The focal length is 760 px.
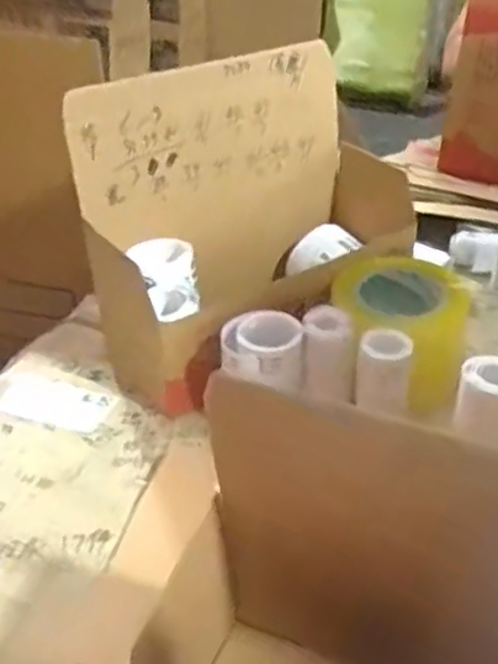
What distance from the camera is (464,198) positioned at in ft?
3.204

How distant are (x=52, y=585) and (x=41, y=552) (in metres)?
0.031

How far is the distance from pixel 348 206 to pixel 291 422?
0.410 m

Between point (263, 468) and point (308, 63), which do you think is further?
point (308, 63)

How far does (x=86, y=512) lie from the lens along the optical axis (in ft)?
1.974

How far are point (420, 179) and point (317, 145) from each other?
26.7cm

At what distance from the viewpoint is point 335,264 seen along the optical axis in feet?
2.360

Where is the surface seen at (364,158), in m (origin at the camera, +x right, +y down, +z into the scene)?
(0.129, -0.193, 0.840)

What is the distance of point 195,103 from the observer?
706 mm

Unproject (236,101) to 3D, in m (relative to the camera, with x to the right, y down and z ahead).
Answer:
(-0.012, -0.218, 0.727)

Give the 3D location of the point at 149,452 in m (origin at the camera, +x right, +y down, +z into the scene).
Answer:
(-0.085, 0.104, 0.657)

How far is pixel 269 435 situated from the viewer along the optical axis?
0.506 meters

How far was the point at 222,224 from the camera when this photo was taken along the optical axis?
76.4 centimetres

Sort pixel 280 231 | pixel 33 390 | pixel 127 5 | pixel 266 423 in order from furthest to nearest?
1. pixel 127 5
2. pixel 280 231
3. pixel 33 390
4. pixel 266 423

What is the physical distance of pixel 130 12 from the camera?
127.0cm

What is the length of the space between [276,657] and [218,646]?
48 millimetres

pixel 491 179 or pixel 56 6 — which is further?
pixel 56 6

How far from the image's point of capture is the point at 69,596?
0.546 m

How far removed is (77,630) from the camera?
52.3cm

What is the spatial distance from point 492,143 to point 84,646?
2.718 ft

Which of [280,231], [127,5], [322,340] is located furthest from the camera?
[127,5]

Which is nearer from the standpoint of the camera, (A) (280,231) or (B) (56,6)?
(A) (280,231)

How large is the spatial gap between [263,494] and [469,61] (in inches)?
28.72
